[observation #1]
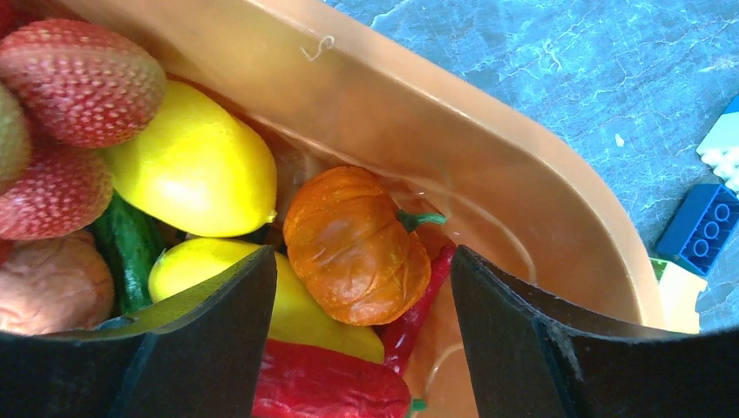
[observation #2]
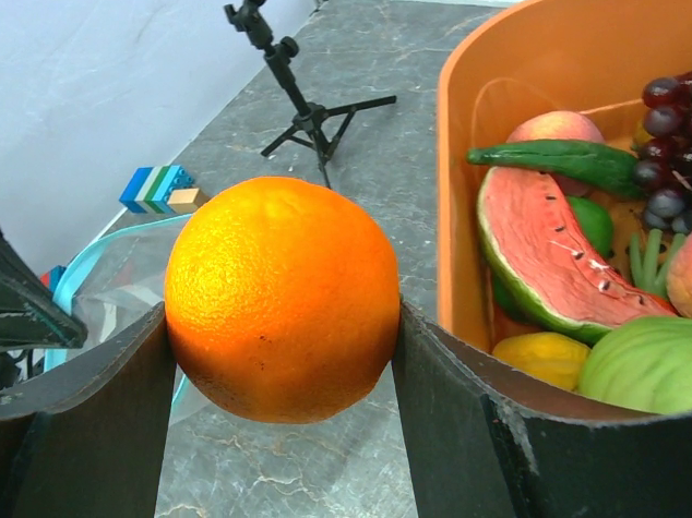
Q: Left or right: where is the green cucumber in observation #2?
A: Right.
